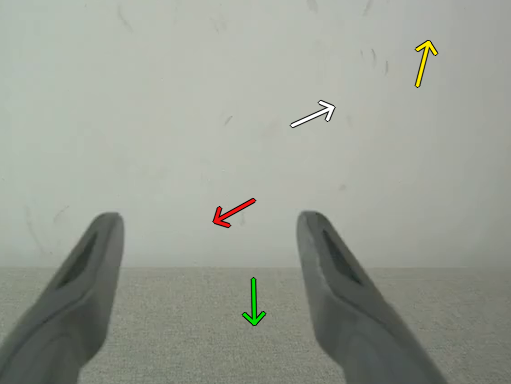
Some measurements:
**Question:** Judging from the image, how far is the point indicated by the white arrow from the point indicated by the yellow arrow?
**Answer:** Close to 5.1in.

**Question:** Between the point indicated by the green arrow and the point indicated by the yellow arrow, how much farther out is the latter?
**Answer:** The gap is 6.5in.

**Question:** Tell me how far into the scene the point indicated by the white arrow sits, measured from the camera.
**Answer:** I'd say 20.6in.

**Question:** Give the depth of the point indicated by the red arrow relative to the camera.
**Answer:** The depth is 22.4in.

